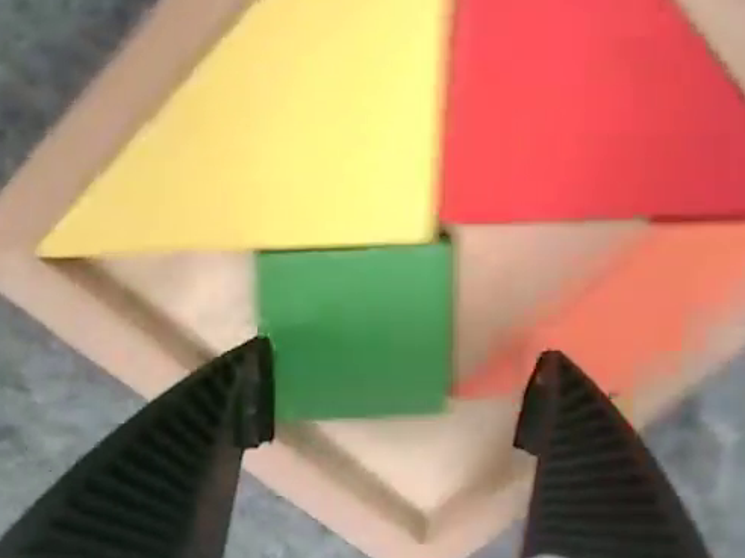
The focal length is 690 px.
Tell me the distance from the viewpoint to the yellow triangle at 289,118.
(A) 11.7 centimeters (B) 18.7 centimeters
A
How far is the yellow triangle at 289,118 to the green square at 356,330?
(A) 7.5 centimeters (B) 2.4 centimeters (C) 4.3 centimeters
C
Teleop here, how wide is the green square at 356,330 so I can set the jaws?
(A) 7.1 centimeters (B) 10.2 centimeters (C) 5.0 centimeters (D) 3.5 centimeters
D
What's the camera's distance to the green square at 356,330?
(A) 7.7 centimeters (B) 13.2 centimeters
B
